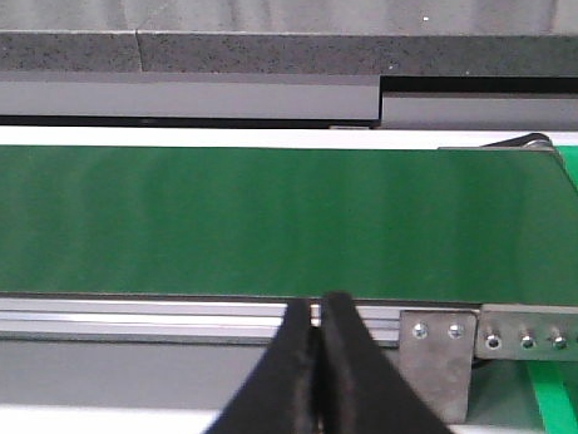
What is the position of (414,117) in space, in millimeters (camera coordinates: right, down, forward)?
(122, -97, 593)

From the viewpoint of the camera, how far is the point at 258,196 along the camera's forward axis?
1.177ft

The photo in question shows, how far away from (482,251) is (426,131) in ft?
1.007

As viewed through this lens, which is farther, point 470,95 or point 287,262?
point 470,95

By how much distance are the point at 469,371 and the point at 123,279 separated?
16.6cm

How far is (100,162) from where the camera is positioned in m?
0.400

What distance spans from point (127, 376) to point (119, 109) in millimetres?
338

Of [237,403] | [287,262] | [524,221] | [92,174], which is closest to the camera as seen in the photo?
[237,403]

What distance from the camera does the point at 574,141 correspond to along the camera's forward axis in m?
0.559

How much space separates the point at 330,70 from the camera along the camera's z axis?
55.9 cm

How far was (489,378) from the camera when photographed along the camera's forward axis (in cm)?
32.9

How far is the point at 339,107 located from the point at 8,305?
14.80 inches

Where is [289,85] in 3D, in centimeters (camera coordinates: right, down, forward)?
(0.0, -12.5, 58.1)

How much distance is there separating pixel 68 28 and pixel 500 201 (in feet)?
1.396

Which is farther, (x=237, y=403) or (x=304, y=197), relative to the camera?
(x=304, y=197)

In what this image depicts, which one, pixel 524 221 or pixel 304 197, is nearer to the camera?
pixel 524 221

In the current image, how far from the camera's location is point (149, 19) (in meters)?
0.593

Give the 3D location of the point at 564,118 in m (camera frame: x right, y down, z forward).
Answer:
(0.264, -0.094, 0.578)

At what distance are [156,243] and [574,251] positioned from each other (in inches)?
8.22

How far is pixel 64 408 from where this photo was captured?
32.7 centimetres

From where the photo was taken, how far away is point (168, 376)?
0.339 meters

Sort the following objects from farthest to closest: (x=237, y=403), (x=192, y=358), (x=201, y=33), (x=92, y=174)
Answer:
(x=201, y=33), (x=92, y=174), (x=192, y=358), (x=237, y=403)

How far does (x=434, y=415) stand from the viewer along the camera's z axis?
76mm
